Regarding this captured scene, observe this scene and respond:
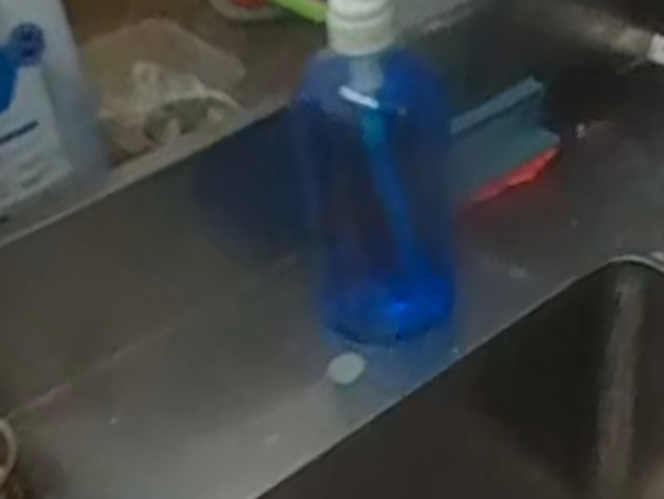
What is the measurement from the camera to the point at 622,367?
0.70 m

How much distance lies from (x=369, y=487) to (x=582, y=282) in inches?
8.75

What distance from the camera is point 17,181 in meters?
0.60

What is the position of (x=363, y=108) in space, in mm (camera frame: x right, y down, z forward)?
(18, -78, 574)

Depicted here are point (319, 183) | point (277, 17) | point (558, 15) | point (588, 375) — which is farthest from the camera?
point (277, 17)

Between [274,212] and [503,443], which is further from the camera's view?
[503,443]

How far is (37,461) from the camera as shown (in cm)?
57.6

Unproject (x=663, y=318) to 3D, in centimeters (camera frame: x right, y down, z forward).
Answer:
(22.0, 4.6, 68.0)

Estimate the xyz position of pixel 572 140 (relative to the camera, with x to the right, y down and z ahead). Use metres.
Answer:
(0.182, -0.082, 0.780)

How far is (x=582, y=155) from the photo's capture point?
2.539 ft

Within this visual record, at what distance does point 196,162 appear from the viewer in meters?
0.64

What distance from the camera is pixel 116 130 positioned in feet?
2.65

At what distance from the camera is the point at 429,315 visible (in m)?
0.67

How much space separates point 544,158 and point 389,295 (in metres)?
0.18

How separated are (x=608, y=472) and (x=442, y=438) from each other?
15.1cm

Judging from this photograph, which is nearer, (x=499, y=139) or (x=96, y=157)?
(x=96, y=157)

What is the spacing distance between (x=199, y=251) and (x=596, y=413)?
1.007 feet

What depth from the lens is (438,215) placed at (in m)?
0.67

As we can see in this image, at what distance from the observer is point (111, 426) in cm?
61.5

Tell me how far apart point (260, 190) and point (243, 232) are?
38 mm

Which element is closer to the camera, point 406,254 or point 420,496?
point 406,254

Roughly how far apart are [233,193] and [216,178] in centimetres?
1.4

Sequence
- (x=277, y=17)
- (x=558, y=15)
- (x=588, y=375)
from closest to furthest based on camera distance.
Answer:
(x=588, y=375) < (x=558, y=15) < (x=277, y=17)
